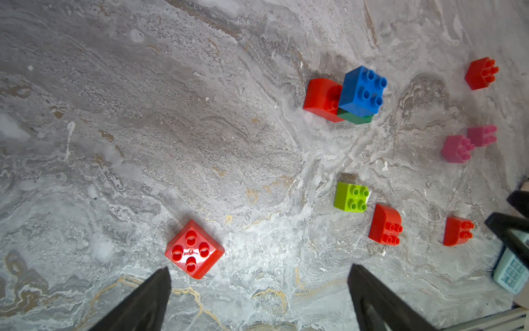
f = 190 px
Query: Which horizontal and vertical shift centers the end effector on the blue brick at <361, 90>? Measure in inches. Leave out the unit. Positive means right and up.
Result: (3.5, 2.8)
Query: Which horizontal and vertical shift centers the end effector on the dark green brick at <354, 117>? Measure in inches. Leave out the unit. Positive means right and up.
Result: (3.9, 1.8)
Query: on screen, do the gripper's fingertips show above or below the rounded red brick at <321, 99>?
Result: Below
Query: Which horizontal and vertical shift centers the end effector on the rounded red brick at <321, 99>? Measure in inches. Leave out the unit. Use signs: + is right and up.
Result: (2.6, 2.4)
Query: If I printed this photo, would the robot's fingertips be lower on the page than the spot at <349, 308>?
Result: Nope
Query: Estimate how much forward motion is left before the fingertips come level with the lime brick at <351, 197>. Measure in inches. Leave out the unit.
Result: 4.8
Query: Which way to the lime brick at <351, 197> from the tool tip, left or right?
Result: right
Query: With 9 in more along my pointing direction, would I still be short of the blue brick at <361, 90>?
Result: Nope
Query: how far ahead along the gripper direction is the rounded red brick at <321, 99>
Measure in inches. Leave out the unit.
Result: 5.6
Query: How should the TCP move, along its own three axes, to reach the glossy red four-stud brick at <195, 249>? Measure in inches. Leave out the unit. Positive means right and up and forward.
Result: (-2.2, -1.8, 2.1)
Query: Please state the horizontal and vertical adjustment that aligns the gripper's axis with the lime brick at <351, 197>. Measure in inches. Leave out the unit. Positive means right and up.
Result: (4.4, -1.6)
